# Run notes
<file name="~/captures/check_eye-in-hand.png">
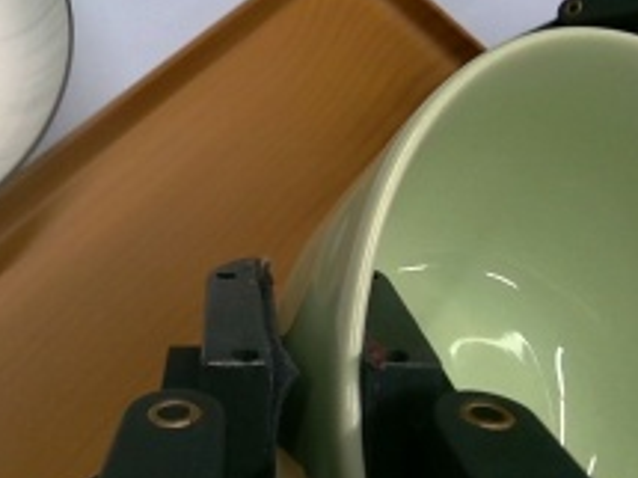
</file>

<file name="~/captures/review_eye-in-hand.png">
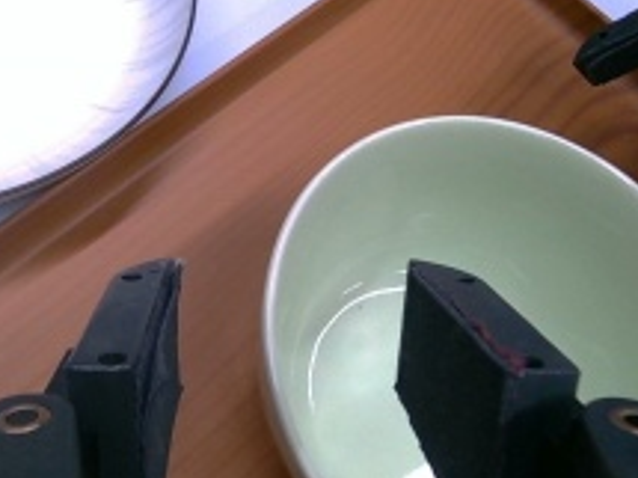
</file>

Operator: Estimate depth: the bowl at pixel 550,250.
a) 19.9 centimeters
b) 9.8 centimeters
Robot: a
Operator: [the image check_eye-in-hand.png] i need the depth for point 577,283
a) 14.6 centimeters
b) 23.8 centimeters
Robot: a
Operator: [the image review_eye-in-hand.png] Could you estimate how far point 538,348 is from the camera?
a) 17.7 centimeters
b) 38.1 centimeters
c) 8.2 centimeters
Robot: c
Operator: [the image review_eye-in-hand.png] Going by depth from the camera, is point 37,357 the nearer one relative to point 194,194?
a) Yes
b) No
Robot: a
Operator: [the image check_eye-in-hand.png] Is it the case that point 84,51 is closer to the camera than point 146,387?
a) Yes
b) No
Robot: b
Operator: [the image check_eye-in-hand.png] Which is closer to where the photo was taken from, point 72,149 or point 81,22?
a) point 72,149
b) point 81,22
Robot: a
